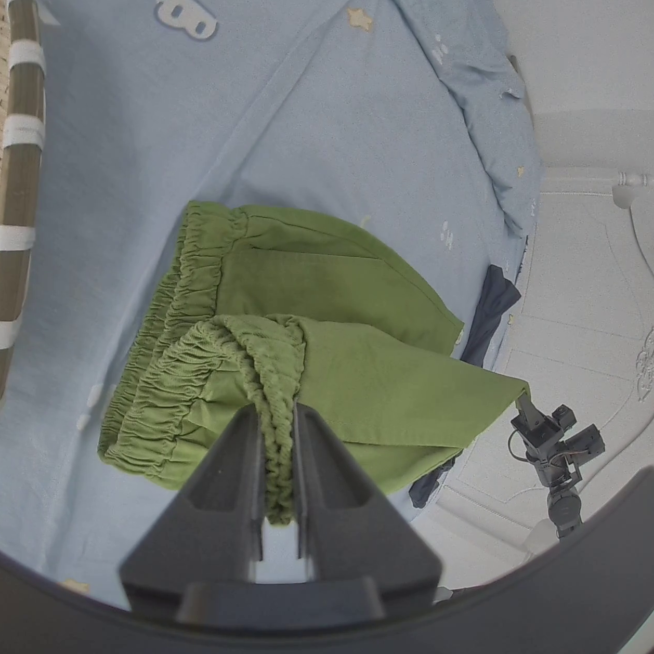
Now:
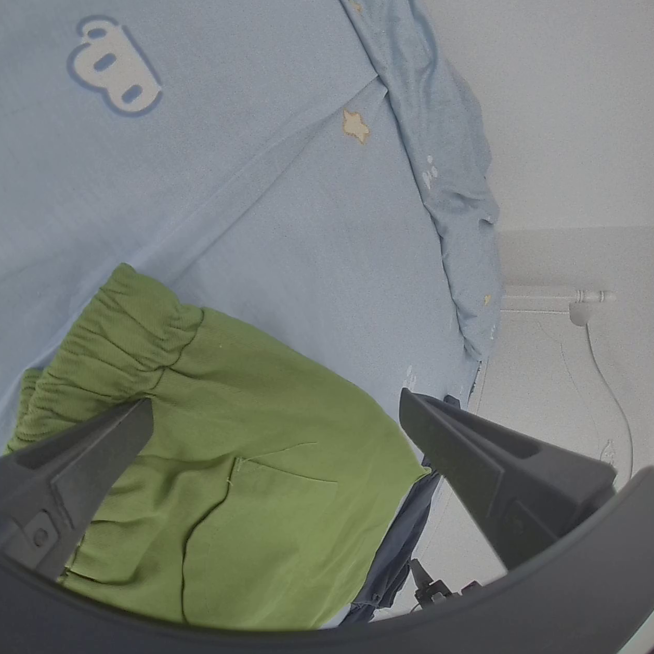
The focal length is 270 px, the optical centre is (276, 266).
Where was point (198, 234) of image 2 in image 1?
[264, 106]
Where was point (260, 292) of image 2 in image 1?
[311, 143]
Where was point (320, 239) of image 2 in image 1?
[347, 107]
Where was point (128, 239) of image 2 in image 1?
[225, 113]
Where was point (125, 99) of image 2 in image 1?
[197, 31]
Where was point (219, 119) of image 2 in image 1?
[258, 33]
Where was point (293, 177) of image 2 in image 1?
[318, 64]
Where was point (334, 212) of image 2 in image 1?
[354, 87]
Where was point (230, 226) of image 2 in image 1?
[282, 100]
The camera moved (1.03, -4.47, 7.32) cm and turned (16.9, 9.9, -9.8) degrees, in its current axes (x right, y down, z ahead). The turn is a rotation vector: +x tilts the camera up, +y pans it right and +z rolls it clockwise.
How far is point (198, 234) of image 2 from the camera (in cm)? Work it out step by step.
In image 1: (264, 106)
Lens distortion: too large to triangulate
Depth ≈ 11.9 cm
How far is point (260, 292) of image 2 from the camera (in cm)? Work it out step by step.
In image 1: (311, 143)
Lens distortion: too large to triangulate
Depth ≈ 14.4 cm
